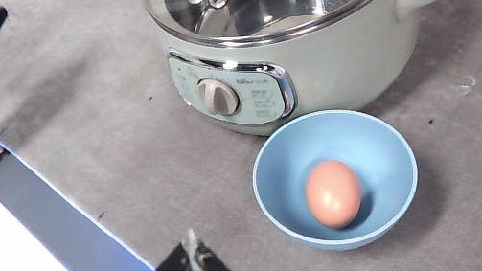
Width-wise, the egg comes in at 4.3 centimeters.
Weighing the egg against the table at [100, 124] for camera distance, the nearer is the egg.
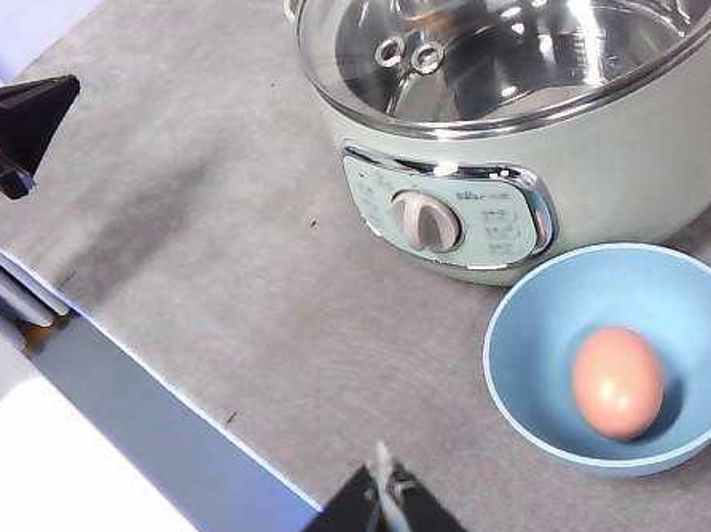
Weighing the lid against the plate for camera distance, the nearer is the plate.
